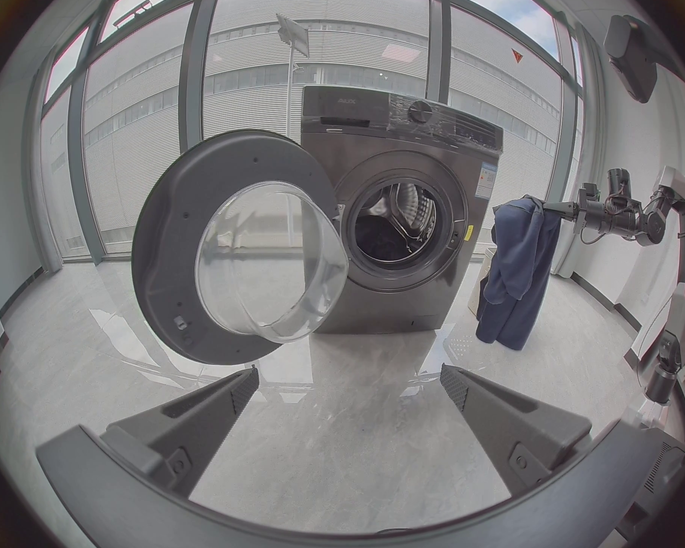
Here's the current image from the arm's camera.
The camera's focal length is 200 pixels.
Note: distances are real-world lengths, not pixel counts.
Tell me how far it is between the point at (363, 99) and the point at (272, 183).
Around 32.4cm.
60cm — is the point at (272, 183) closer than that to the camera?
Yes.
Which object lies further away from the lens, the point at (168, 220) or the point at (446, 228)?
The point at (446, 228).
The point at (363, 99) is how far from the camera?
Around 36.8cm.
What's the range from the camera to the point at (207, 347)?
Around 27.7cm.
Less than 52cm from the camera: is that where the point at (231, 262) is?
Yes.
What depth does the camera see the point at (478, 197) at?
Around 50.6cm.
